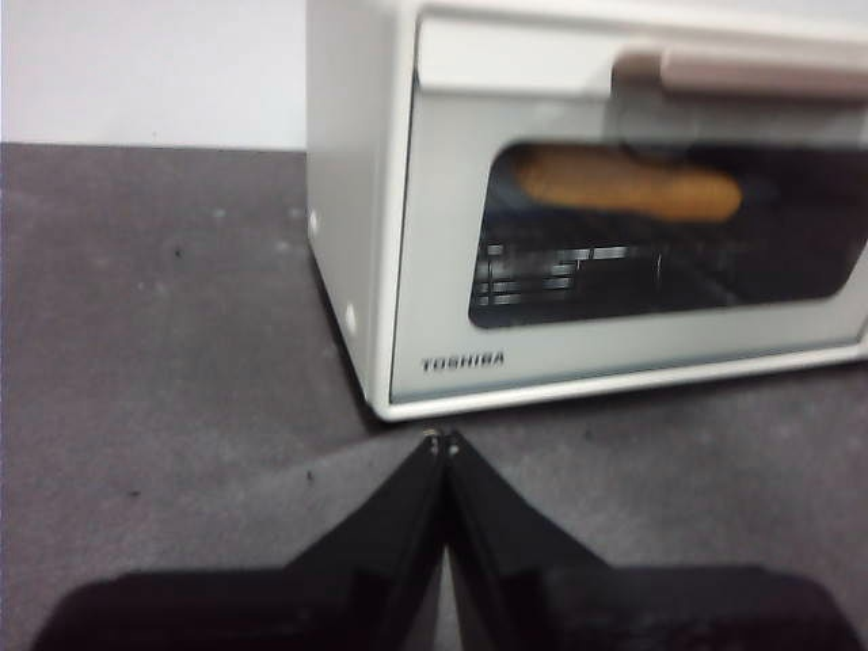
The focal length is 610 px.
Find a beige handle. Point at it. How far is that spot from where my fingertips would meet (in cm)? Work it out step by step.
Where the fingertips would meet: pixel (449, 474), depth ≈ 12.3 cm
Beige handle: pixel (680, 71), depth ≈ 20.4 cm
Forward = object depth - fingertip depth = 20.4 - 12.3 = 8.1 cm
Right of the fingertips ≈ 7.7 cm
Down from the fingertips ≈ -11.4 cm
Distance = √(forward² + right² + down²) = √(8.1² + 7.7² + (-11.4)²) = 16.0 cm
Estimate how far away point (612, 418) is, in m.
0.335
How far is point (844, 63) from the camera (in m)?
0.238
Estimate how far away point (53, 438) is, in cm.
27.9
